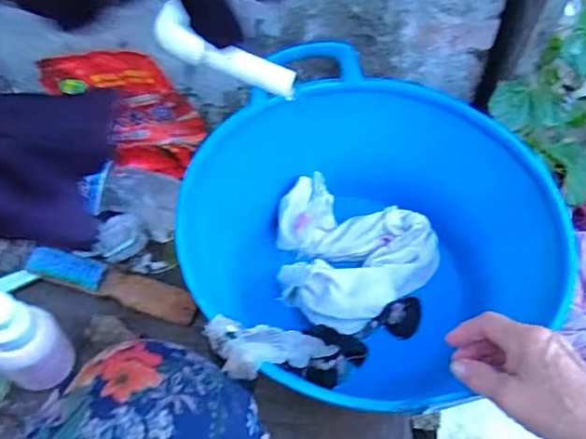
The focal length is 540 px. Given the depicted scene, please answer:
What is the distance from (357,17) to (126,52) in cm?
29.4

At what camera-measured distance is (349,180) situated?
2.393 ft

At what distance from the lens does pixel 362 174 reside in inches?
28.59

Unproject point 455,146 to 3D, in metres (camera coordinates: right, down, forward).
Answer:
(0.200, -0.090, 0.661)

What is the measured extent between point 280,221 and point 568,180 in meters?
0.408

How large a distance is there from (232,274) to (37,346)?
0.215 metres

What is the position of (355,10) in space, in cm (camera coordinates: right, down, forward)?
(7.1, -23.7, 61.4)

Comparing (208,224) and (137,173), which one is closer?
(208,224)

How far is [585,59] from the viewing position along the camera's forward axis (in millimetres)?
568

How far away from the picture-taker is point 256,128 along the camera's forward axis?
25.25 inches

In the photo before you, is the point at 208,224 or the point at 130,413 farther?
the point at 208,224

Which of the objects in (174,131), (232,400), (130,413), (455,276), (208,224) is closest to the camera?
(130,413)

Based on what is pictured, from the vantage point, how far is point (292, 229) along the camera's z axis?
0.708m

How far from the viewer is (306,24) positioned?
631mm

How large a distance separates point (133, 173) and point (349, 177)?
282 millimetres

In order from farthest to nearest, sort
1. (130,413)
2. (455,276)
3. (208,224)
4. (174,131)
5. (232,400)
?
1. (174,131)
2. (455,276)
3. (208,224)
4. (232,400)
5. (130,413)

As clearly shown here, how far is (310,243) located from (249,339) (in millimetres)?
245

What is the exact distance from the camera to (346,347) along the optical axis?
0.643 m

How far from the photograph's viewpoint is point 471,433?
0.612m

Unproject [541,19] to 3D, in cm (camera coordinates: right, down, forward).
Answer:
(25.8, -20.8, 55.3)

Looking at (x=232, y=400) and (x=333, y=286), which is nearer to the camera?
(x=232, y=400)

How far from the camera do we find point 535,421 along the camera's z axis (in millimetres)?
342

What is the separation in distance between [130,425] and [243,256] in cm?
43.7
